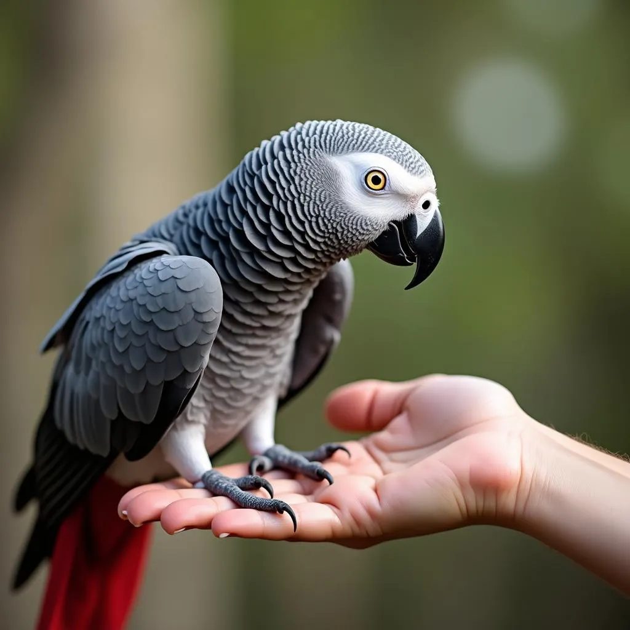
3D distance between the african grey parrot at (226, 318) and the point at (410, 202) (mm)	99
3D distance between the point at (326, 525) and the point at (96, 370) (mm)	124
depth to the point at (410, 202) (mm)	384
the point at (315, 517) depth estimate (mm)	381
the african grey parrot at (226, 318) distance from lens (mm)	415
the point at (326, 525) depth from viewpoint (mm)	382
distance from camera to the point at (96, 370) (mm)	411
